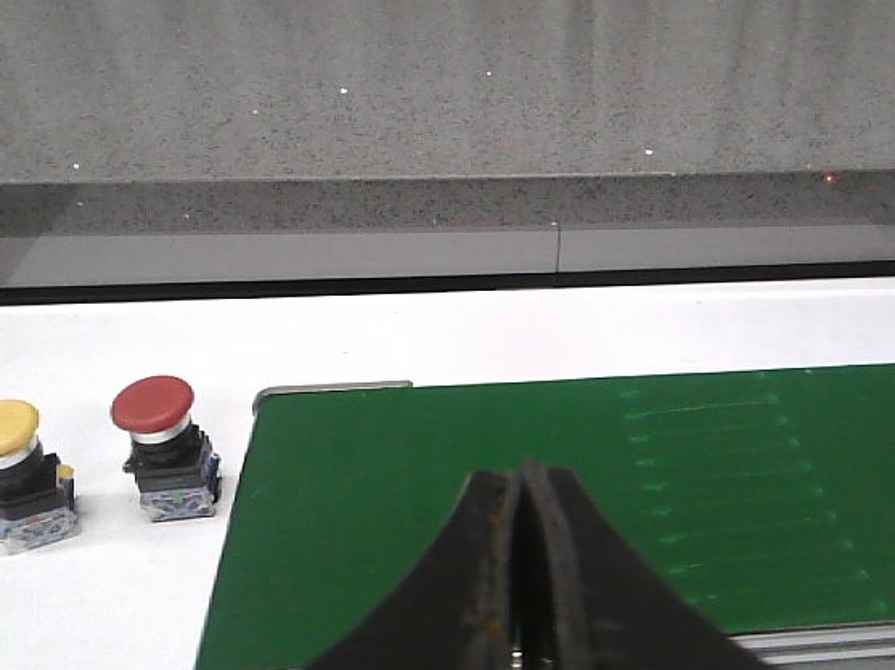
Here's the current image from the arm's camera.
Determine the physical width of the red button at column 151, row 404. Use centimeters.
3.6
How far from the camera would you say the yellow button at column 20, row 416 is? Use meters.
0.381
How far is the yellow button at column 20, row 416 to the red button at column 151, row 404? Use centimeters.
6.0
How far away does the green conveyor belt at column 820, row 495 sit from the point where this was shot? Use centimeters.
35.1
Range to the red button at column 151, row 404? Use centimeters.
38.8
